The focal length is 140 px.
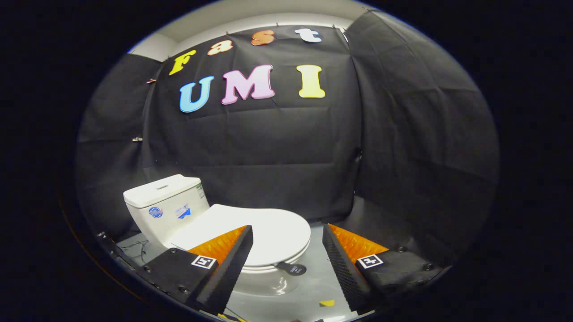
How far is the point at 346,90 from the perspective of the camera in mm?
830

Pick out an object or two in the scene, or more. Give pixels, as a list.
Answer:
- small yellow scrap (327, 303)
- cistern (165, 208)
- white bowl (264, 284)
- grey floor (309, 286)
- toilet lid (255, 227)

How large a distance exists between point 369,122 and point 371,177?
40.9 cm

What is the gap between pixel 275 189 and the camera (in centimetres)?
99.4

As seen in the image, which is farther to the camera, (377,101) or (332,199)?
(332,199)

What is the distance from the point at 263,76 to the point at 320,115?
514mm

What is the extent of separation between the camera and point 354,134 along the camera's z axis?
0.90m

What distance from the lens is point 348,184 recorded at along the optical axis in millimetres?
1009

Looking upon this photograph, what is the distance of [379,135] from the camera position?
714 millimetres

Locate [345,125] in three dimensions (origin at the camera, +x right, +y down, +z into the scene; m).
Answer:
(0.366, -0.289, 0.888)

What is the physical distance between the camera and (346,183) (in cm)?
100.7

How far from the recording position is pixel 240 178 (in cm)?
97.6

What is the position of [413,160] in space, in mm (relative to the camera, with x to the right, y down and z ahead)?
(572, -14, 485)

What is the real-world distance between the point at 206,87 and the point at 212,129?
1.406ft

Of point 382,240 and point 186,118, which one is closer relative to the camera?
point 382,240

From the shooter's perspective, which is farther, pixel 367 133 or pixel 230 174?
pixel 230 174

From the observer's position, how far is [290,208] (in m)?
1.04

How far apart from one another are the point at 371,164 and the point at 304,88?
0.73 metres
